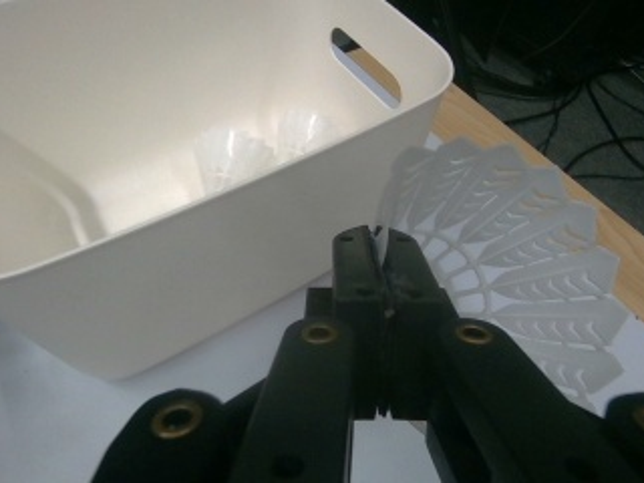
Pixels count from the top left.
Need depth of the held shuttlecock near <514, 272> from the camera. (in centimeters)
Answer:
16.4cm.
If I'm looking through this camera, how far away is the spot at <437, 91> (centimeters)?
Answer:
21.9cm.
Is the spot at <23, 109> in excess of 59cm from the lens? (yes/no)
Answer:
No.
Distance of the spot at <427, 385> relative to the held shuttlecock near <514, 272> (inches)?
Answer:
4.0in.
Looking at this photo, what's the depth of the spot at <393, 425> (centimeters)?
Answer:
26.8cm.
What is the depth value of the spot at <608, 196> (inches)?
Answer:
49.2in.
